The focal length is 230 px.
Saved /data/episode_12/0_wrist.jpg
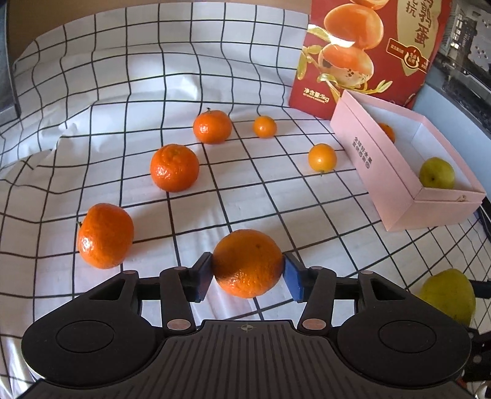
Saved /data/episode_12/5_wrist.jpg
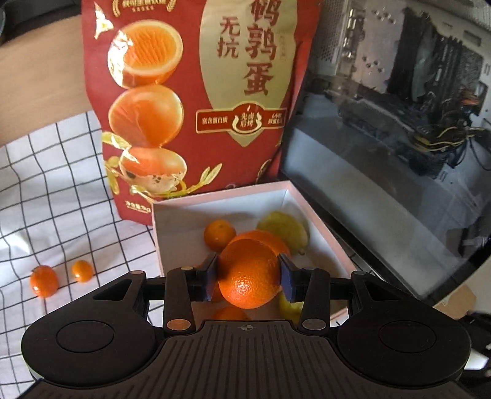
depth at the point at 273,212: 0.30 meters.
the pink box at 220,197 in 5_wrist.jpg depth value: 0.30 meters.
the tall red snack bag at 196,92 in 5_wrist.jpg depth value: 0.21 meters.
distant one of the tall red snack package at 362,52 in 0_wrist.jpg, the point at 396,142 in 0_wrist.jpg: The point at 396,142 in 0_wrist.jpg.
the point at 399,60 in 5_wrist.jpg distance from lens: 0.17 meters.
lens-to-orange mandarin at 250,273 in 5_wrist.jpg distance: 0.12 meters.
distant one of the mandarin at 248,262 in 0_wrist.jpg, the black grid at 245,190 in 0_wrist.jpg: The black grid.
